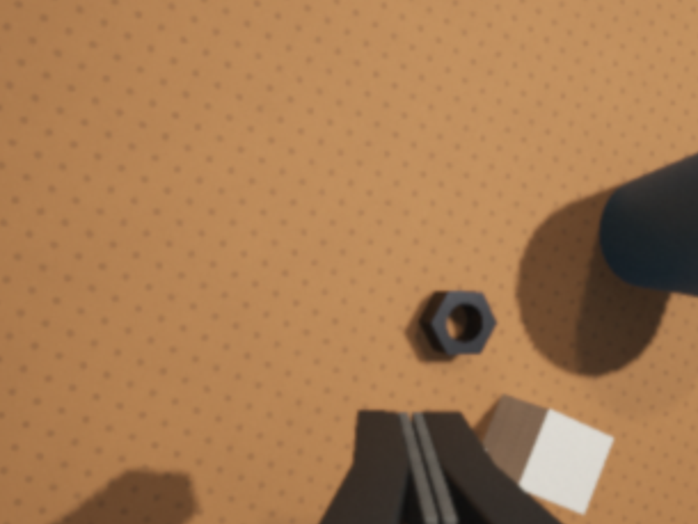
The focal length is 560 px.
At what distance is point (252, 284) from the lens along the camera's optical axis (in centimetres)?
21.6

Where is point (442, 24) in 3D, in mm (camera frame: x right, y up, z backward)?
(38, 99, -243)

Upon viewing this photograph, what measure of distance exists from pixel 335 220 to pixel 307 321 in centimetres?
4.2

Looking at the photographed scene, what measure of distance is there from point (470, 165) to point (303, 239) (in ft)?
0.263

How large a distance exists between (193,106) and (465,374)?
0.156 m

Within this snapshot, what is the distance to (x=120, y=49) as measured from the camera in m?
0.205

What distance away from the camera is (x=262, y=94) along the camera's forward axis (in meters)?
0.219

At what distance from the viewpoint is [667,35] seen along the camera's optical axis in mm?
278

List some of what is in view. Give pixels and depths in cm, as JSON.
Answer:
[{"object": "cube", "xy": [545, 451], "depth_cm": 21.5}, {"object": "nut", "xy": [472, 330], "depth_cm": 23.5}]

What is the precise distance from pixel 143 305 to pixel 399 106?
0.130m

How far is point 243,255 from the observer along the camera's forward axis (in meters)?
0.215

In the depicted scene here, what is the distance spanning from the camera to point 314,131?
0.225 m

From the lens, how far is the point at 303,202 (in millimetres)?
223

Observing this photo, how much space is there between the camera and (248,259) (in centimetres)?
21.5

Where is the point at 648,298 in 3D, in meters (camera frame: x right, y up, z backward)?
(0.141, -0.018, -0.271)
